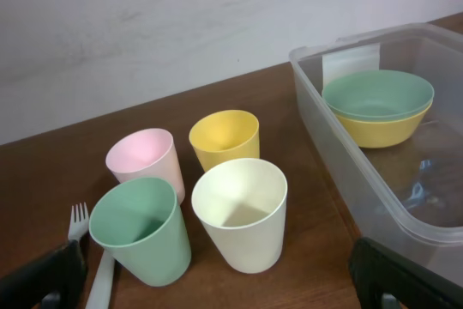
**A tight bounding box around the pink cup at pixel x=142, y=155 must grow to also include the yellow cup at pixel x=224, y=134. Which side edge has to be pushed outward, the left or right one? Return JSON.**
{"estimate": "right"}

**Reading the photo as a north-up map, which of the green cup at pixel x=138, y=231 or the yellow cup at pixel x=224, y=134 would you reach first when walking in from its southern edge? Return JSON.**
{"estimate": "the green cup"}

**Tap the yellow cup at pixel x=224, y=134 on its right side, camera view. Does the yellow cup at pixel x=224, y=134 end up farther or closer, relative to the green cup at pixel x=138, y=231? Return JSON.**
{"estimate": "closer"}

